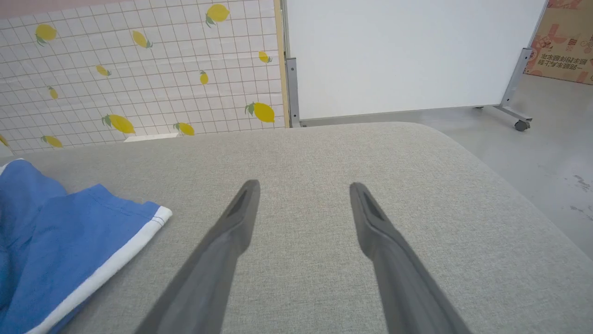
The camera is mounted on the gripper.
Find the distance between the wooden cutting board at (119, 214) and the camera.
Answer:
I can't answer that: there isn't a wooden cutting board in the photo.
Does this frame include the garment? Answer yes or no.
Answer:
yes
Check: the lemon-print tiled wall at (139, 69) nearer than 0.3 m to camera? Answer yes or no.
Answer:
no
